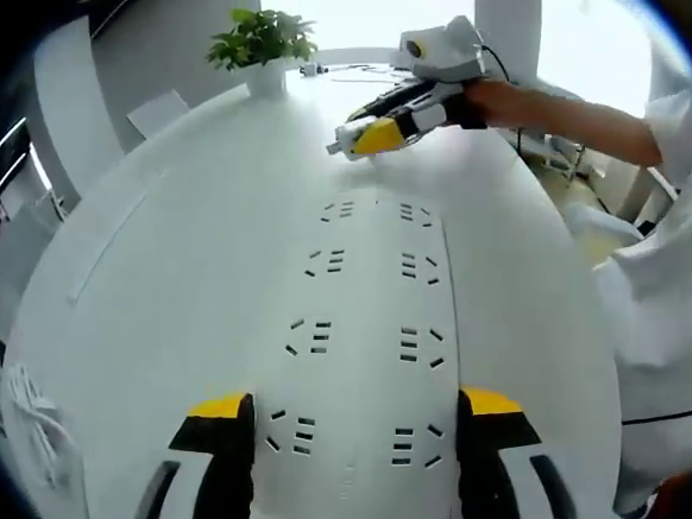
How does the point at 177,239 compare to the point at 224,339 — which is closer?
the point at 224,339

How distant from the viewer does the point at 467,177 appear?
0.805 feet

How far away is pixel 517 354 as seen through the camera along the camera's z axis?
120mm

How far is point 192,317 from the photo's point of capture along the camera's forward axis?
156mm

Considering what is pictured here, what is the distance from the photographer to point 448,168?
25.9 cm

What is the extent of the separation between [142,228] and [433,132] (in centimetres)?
43.3

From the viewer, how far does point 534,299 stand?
14.2 cm

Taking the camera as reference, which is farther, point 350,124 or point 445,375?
point 350,124

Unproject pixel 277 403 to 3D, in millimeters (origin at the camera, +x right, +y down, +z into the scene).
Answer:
(-33, 68, 103)

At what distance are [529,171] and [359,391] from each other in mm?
344

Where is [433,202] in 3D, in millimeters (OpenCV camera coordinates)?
(79, -53, 216)

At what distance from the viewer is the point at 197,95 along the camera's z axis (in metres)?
1.527

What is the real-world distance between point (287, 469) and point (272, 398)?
3.8cm

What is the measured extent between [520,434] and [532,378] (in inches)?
2.93

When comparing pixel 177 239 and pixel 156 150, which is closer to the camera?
pixel 177 239

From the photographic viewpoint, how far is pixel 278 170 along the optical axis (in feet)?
0.914

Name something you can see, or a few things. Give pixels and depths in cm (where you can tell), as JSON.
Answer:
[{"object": "plant", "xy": [260, 35]}, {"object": "power strip", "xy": [367, 362]}, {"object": "white tabletop", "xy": [171, 291], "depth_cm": 17.3}]

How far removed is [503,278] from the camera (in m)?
0.157
